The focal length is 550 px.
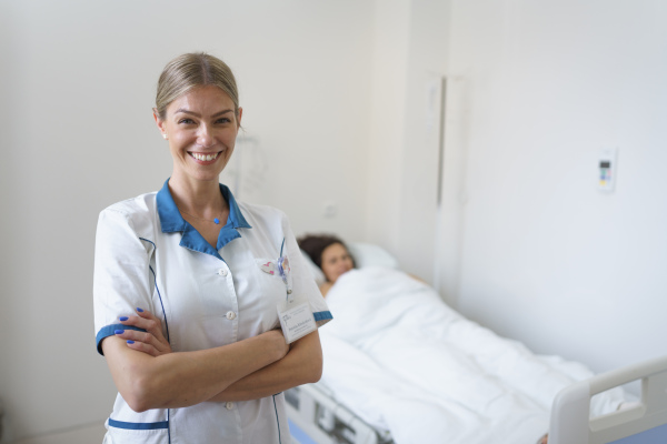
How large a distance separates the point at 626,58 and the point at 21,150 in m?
2.73

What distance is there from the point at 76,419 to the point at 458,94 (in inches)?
110

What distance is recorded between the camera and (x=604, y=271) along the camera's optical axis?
100 inches

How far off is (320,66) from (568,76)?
144 centimetres

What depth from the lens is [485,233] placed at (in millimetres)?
3250

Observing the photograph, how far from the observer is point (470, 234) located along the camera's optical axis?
3.36 m

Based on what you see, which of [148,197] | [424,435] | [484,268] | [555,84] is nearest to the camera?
[148,197]

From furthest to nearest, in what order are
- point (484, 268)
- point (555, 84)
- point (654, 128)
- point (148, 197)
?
point (484, 268)
point (555, 84)
point (654, 128)
point (148, 197)

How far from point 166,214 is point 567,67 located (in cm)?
226

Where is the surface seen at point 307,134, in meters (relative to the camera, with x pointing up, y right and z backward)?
(0.54, -0.16, -3.40)

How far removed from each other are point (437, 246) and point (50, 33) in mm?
2342

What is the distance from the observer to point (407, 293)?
2771mm

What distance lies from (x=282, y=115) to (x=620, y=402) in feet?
7.43

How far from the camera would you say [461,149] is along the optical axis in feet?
11.1

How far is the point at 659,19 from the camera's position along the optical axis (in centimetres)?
227

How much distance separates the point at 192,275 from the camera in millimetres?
1145

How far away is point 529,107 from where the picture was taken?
2908 mm

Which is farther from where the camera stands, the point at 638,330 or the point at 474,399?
the point at 638,330

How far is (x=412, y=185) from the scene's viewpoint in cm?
349

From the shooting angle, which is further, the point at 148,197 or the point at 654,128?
the point at 654,128

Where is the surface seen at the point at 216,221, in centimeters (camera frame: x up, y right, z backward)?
(0, -27, -127)

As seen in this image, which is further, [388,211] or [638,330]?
[388,211]

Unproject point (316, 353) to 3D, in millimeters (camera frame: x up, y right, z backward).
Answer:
(-305, -40, -1272)
